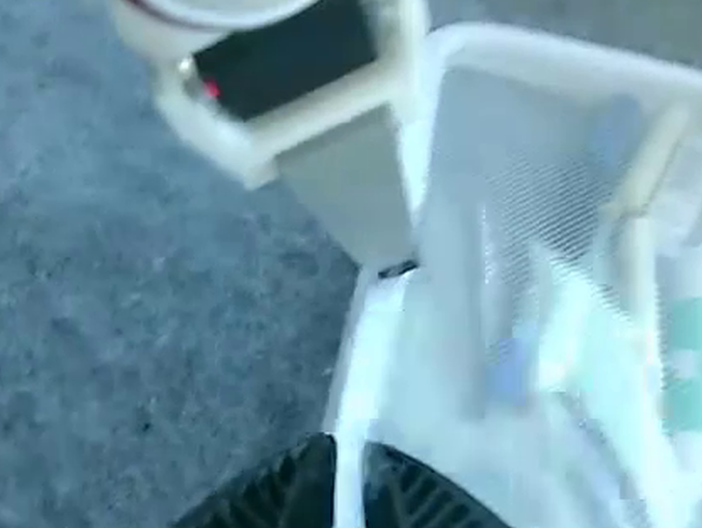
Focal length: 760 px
Comparing point (306, 135) and point (536, 76), the more distant object is point (536, 76).
The distance from the camera to point (222, 286) comes out to 23.7 cm.
For point (289, 370) versus point (590, 130), the deeper object is point (590, 130).
The depth of point (326, 365) is 23.3 cm.
From the viewpoint of this photo, point (514, 259) is 23.9 cm away.
Point (326, 365) and point (536, 76) sit about 12.9 cm from each other.
